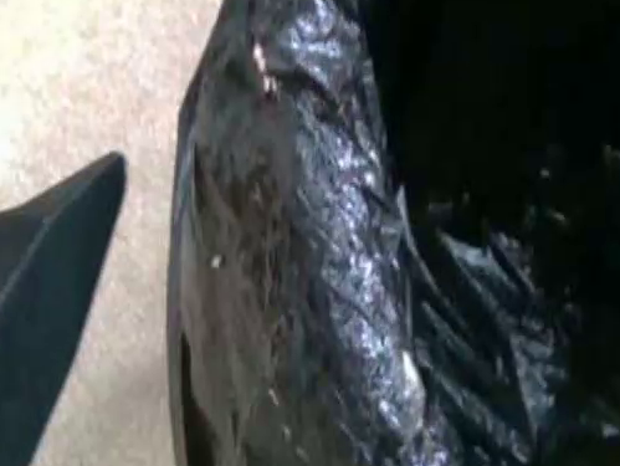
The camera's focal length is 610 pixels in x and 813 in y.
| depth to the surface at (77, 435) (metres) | 0.317 |
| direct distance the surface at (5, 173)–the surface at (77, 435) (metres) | 0.120 |
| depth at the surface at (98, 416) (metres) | 0.320 |
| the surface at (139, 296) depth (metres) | 0.342 |
